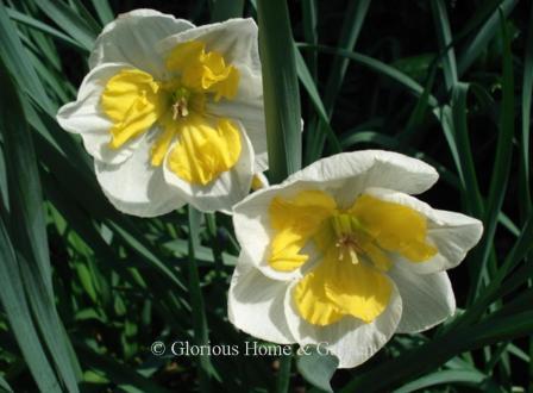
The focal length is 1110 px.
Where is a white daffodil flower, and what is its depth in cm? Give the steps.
Location: (347, 255)
Edge pixels: (231, 288), (476, 219)
Size in pixels = √((476 − 231)² + (288 − 219)²) = 255 px
True size ≈ 9.0 cm
Depth = focal length × true size ÷ size in pixels = 1110 × 9.0 ÷ 255 = 39.2 cm
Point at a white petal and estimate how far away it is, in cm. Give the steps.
Location: (368, 174)
Edge pixels: (284, 181), (437, 173)
Size in pixels = √((437 − 284)² + (181 − 173)²) = 153 px
True size ≈ 5.1 cm
Depth = focal length × true size ÷ size in pixels = 1110 × 5.1 ÷ 153 = 37.0 cm
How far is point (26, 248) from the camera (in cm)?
38.0
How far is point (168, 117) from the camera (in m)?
0.428
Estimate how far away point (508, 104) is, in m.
0.428
